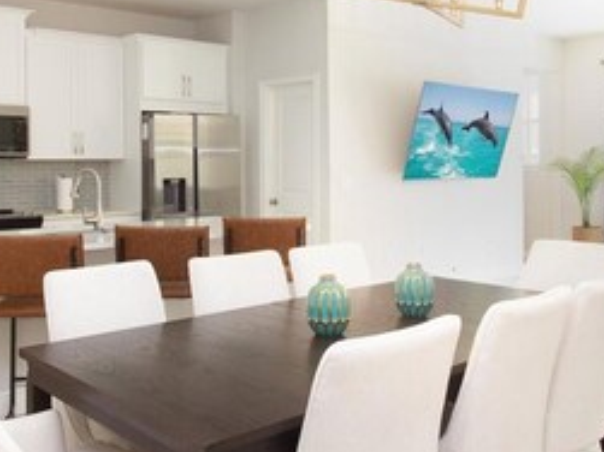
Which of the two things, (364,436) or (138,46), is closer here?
(364,436)

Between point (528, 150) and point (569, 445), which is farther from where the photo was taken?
point (528, 150)

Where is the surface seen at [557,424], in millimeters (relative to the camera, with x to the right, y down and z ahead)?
(801, 617, 2404)

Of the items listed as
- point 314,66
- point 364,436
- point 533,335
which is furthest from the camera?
point 314,66

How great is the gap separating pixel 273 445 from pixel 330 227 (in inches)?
173

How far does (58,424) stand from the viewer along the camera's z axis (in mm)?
2285

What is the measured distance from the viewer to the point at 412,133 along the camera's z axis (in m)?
6.50

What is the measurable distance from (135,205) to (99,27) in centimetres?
164

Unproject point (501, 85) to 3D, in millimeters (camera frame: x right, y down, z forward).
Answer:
(2023, -1438, 7533)

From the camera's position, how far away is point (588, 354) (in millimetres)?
2420

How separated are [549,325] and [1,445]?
1449 mm

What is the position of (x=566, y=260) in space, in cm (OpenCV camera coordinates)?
(122, 15, 349)

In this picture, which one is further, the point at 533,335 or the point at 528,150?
the point at 528,150

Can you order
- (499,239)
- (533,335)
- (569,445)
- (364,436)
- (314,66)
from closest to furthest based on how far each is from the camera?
(364,436), (533,335), (569,445), (314,66), (499,239)

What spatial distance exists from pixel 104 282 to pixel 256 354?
76 centimetres

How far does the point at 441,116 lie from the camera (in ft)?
21.5

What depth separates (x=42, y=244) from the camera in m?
3.54

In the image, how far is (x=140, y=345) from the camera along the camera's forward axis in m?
2.41

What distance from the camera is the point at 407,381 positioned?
1750 mm

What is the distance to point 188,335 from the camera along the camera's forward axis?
2.54 meters

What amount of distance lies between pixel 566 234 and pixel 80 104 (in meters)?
5.57

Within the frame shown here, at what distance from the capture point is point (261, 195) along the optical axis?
6.58 metres

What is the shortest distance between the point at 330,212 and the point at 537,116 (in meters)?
3.67
